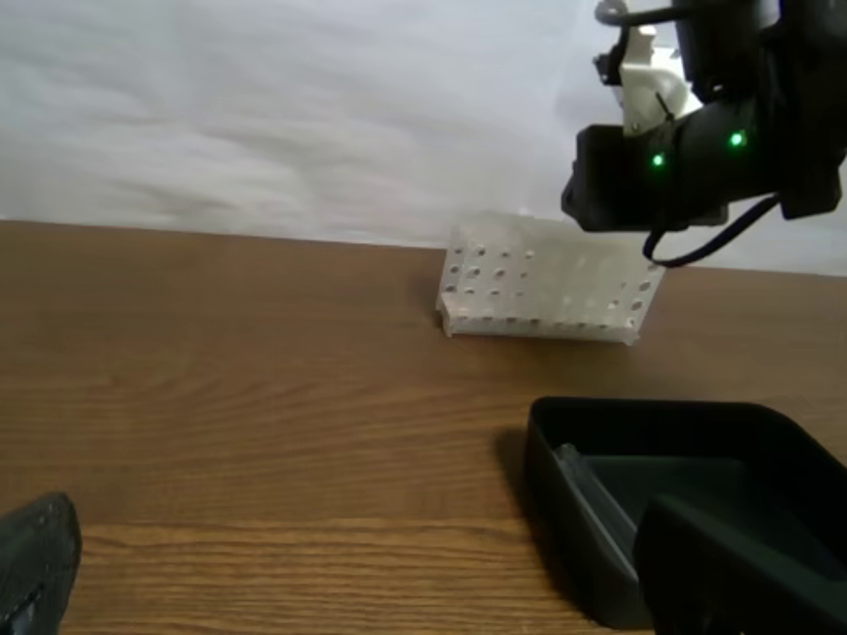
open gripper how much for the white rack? 4.1 inches
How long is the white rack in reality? 7.5 inches
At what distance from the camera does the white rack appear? 19.1 inches
